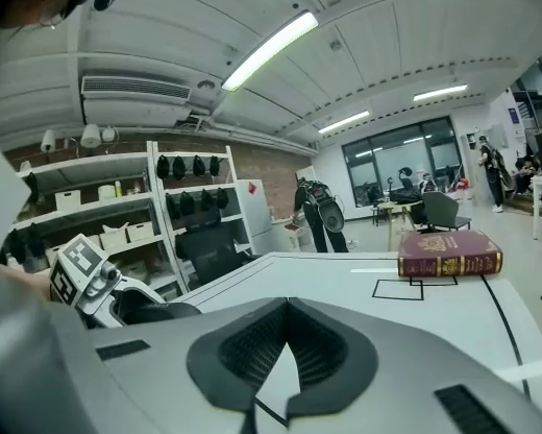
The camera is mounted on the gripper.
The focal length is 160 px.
Q: What is the depth value of the surface at [294, 121]?
A: Approx. 3.43 metres.
Q: What distance separates the surface at [294, 121] from the surface at [187, 237]?
A: Approx. 3.48 metres.
Q: How far does the surface at [159, 274] lie from the point of view of this shot?
A: Approx. 1.52 metres.
Q: Work out how far the surface at [168, 163] is from the camera's viewpoint.
A: Approx. 1.47 metres.
Q: Give the depth of the surface at [187, 237] relative to the camera.
A: Approx. 1.36 metres.
Q: Give the depth of the surface at [316, 153] relative to the camera.
A: Approx. 4.92 metres.
Q: Find the distance between the surface at [316, 153] and the surface at [228, 259].
A: Approx. 4.66 metres.
